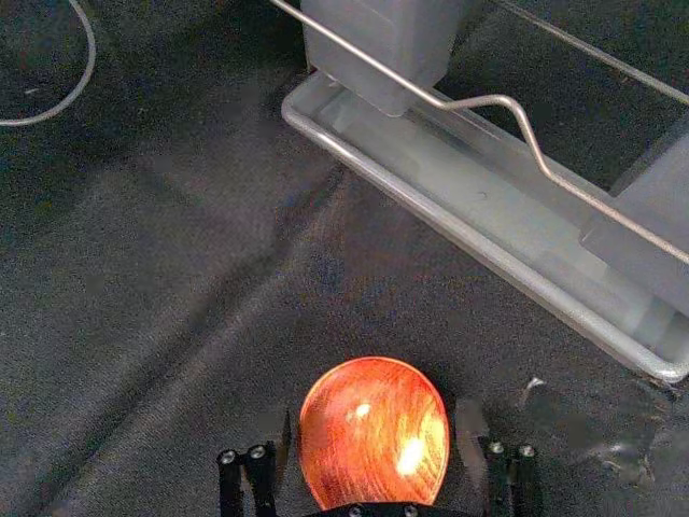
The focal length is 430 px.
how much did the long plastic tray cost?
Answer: can't tell from the photo
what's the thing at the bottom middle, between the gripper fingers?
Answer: it's a shiny, round reddish-orange object with streaks on it.
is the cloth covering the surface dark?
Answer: yes, it's dark
how much behind the point at (114, 416) is the point at (449, 89)
Give it in mm. Return JSON.
Answer: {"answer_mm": 66}
